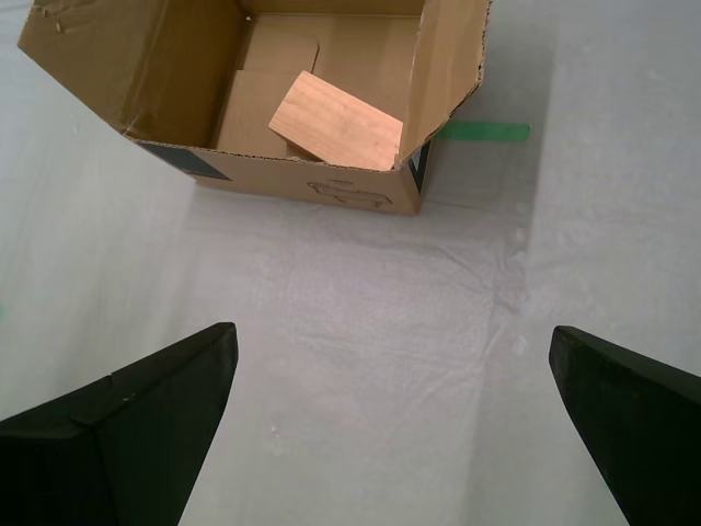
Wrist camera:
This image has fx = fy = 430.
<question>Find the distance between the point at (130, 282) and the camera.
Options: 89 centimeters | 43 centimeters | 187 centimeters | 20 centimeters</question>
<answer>43 centimeters</answer>
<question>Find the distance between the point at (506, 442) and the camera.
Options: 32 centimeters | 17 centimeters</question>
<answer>32 centimeters</answer>
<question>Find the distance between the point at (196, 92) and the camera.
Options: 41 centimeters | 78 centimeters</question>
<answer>41 centimeters</answer>
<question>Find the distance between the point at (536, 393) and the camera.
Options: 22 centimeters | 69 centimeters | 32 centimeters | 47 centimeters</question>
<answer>32 centimeters</answer>
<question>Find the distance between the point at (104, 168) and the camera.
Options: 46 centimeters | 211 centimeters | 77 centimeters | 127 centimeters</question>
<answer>46 centimeters</answer>
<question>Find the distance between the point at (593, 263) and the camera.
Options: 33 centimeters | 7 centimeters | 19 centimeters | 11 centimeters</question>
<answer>33 centimeters</answer>
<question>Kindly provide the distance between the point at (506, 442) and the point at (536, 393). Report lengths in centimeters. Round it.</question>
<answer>4 centimeters.</answer>
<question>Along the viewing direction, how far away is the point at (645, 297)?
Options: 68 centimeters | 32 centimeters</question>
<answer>32 centimeters</answer>
